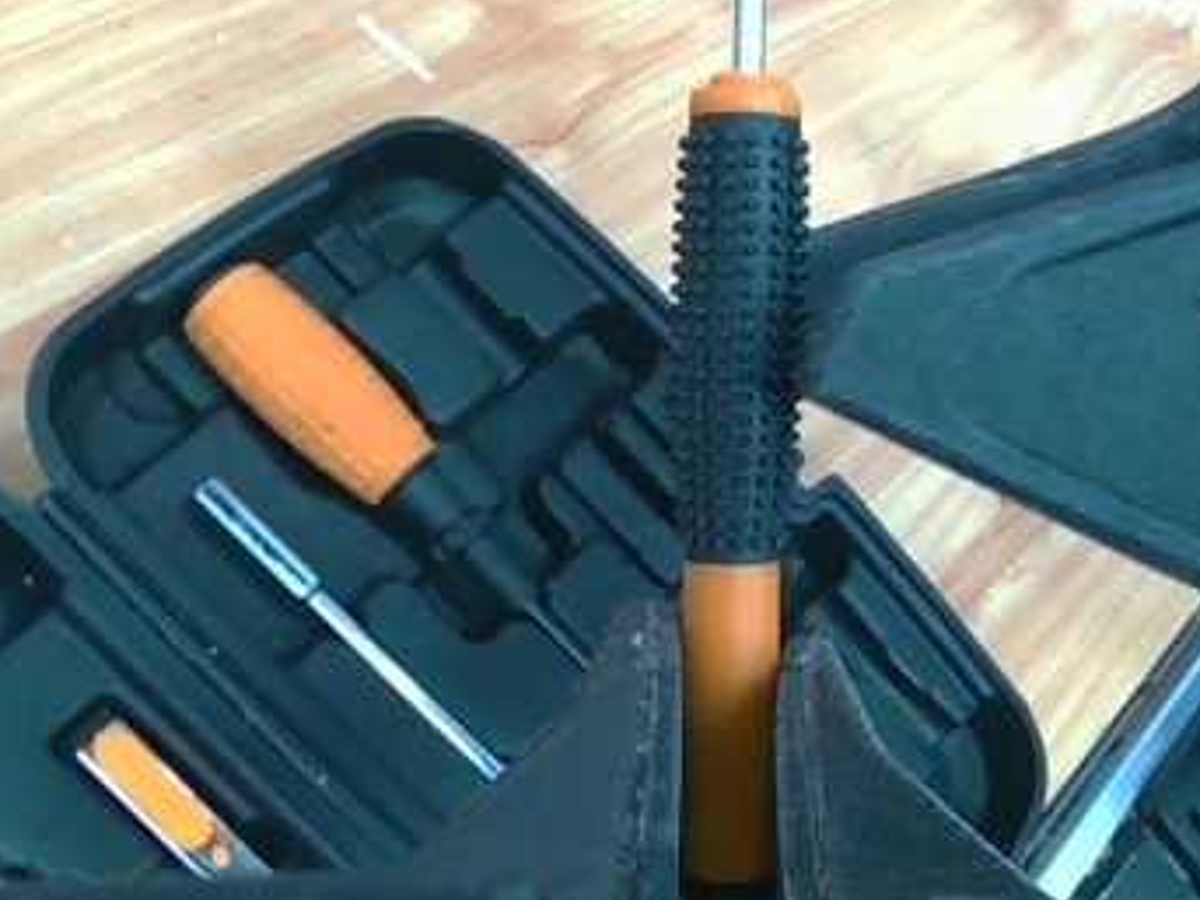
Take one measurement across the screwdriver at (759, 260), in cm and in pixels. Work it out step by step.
True size ≈ 1.2 cm
Edge pixels: (678, 257), (807, 263)
Size in the image = √((807 − 678)² + (263 − 257)²) = 129 px
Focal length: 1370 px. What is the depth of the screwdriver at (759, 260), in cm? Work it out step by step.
Depth = focal length × true size / size in the image = 1370 × 1.2 / 129 = 12.7 cm
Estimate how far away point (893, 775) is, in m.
0.101
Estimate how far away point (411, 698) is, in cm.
30.7
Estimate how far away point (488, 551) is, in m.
0.325
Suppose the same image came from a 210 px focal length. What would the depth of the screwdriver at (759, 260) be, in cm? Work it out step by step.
Depth = focal length × true size / size in the image = 210 × 1.2 / 129 = 2.0 cm
